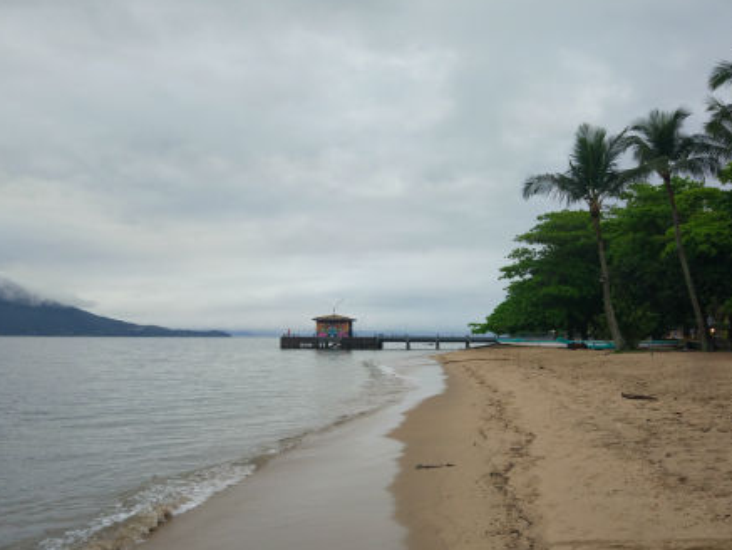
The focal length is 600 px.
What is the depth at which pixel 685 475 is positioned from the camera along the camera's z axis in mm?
5897

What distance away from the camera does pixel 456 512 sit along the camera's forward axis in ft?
19.8

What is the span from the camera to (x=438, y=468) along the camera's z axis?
835cm

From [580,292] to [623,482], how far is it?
4180 centimetres

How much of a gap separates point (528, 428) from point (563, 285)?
38.1 meters

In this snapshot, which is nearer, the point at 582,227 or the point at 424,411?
the point at 424,411

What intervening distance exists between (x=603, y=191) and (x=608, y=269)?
7.15m

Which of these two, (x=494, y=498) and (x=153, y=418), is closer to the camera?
(x=494, y=498)

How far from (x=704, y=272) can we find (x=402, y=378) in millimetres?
16872

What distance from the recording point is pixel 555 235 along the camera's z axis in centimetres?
4675

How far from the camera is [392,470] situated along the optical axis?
8.61m

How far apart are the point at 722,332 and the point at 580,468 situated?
36371mm

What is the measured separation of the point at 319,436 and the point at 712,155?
26.6 metres

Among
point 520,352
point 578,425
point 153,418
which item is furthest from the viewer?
point 520,352

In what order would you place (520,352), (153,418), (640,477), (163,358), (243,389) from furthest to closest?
(163,358), (520,352), (243,389), (153,418), (640,477)

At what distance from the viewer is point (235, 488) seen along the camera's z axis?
7.90m

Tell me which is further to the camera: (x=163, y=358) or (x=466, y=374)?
(x=163, y=358)

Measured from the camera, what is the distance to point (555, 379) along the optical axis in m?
19.0

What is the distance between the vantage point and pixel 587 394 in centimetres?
1376

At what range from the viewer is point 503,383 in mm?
21024

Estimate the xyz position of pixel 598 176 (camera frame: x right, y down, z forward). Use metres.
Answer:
(12.54, -5.24, 32.26)

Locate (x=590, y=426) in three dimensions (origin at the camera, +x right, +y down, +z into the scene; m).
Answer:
(3.49, 2.36, 9.23)

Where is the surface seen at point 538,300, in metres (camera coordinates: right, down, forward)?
(13.67, 2.10, 47.32)
